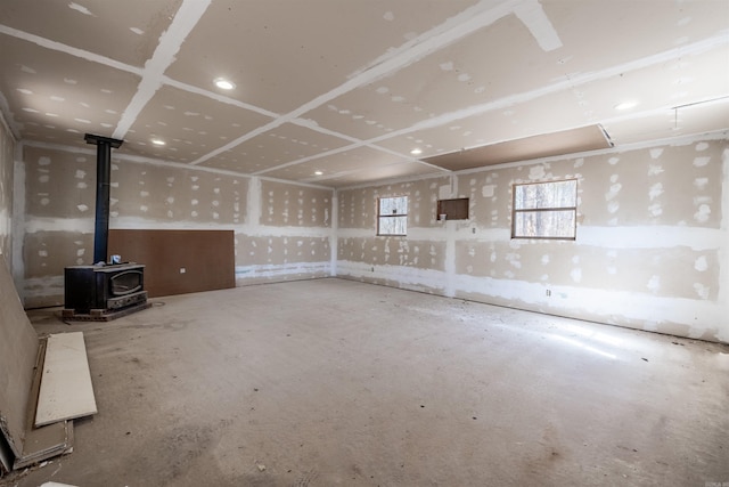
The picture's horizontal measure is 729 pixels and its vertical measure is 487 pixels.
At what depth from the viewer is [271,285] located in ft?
24.9

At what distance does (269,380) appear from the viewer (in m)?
2.68

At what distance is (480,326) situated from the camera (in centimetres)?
444

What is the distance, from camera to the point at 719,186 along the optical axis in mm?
3875

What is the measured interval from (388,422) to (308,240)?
701 centimetres

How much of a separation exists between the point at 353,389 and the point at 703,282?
192 inches

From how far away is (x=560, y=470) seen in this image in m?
1.70

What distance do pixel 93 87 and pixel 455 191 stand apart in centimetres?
588

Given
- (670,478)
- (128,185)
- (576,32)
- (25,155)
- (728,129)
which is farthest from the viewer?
(128,185)

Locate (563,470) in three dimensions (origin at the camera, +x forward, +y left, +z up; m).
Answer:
(1.70, -1.12, -1.28)

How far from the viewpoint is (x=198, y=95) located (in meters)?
3.09

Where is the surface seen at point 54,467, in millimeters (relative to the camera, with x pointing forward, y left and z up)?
(1646, 1701, -1224)

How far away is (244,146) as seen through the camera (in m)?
4.94

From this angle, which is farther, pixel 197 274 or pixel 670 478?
pixel 197 274

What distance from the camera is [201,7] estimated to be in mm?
1882

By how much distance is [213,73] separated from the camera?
8.71ft

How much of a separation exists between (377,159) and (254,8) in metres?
3.85

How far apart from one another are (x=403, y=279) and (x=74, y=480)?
6471mm

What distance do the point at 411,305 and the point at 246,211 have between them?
15.1 feet

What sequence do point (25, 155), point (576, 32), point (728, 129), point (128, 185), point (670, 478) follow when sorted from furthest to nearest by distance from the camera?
point (128, 185)
point (25, 155)
point (728, 129)
point (576, 32)
point (670, 478)

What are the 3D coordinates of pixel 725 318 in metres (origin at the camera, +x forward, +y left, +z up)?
(3.86, -4.64, -0.97)

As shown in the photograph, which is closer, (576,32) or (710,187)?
(576,32)

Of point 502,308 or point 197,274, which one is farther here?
point 197,274
